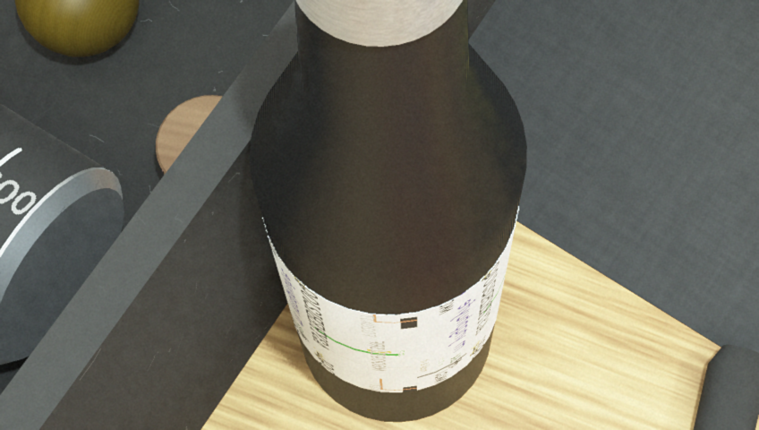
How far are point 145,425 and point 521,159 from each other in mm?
134

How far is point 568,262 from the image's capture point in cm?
42.3

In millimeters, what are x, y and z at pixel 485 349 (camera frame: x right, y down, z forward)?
(31, 39, 386)

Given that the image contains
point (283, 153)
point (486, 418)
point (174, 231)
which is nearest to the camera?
point (283, 153)

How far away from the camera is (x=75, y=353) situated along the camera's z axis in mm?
292

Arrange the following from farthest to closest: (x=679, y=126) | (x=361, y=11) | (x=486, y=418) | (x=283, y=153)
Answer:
1. (x=679, y=126)
2. (x=486, y=418)
3. (x=283, y=153)
4. (x=361, y=11)

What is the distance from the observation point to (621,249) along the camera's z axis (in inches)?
16.68

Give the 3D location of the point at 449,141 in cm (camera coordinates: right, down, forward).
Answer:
(1.3, -1.4, 25.1)

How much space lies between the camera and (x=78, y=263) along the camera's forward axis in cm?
39.3

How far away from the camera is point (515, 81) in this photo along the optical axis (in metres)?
0.45

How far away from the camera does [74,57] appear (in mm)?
449

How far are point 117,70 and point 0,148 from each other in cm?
8.4

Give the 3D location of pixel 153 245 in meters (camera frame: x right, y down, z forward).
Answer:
(-0.051, 0.007, 0.300)

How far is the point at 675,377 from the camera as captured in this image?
0.41 metres

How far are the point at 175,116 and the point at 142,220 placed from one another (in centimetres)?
12.0

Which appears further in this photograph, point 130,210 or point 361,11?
point 130,210

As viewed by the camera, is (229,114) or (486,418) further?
(486,418)

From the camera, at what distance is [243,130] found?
310mm

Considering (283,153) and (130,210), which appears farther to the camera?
(130,210)

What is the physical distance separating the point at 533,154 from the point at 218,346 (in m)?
0.13

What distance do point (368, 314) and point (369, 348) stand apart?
3.0 cm

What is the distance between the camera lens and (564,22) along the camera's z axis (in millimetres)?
453

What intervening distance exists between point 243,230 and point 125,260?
48 millimetres
